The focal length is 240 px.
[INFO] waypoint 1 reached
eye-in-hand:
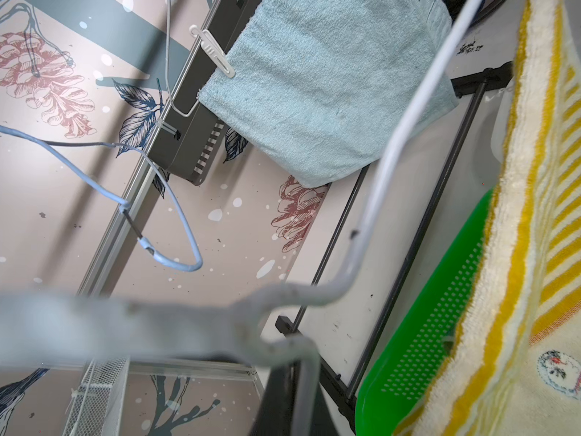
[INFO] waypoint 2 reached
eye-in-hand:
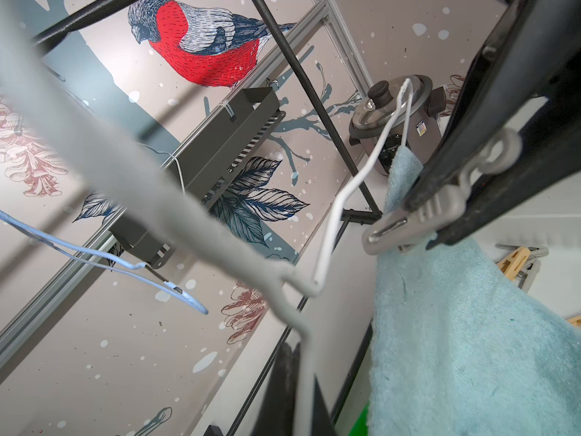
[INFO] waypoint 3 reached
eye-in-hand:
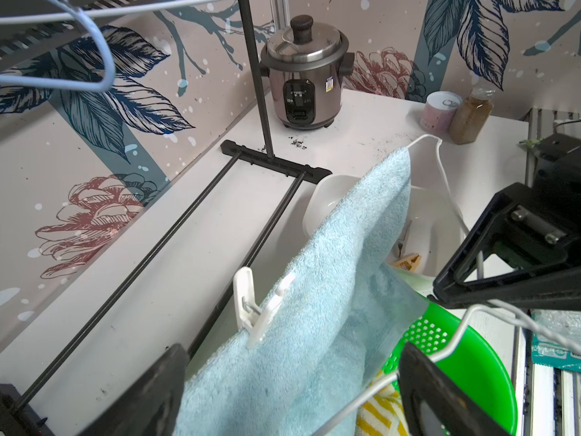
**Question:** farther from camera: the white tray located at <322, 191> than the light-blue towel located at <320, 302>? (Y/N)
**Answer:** Y.

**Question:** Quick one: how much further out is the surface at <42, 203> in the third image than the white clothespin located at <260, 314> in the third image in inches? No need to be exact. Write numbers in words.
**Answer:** Eleven inches.

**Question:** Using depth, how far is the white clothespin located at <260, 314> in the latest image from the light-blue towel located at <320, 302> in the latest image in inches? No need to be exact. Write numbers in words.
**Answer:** Two inches.

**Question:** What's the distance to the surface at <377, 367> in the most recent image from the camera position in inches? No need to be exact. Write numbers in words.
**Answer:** Twelve inches.

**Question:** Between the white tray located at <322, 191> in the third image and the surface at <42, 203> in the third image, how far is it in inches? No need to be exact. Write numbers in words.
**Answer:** Twenty inches.

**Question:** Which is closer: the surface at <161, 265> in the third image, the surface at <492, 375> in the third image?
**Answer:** The surface at <492, 375> in the third image.

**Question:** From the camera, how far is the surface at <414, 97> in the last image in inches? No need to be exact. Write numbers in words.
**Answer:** Twenty-nine inches.

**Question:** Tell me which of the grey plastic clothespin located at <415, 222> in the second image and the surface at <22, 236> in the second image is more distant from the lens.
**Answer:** The surface at <22, 236> in the second image.

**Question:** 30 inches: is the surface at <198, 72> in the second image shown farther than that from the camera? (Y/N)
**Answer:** N.

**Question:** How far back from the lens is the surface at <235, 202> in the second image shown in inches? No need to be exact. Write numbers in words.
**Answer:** Twenty-six inches.

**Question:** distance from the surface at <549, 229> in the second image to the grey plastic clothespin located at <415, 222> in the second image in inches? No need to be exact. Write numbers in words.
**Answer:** Sixteen inches.

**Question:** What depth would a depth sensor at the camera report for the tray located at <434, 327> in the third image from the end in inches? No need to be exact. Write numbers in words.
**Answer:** Twelve inches.

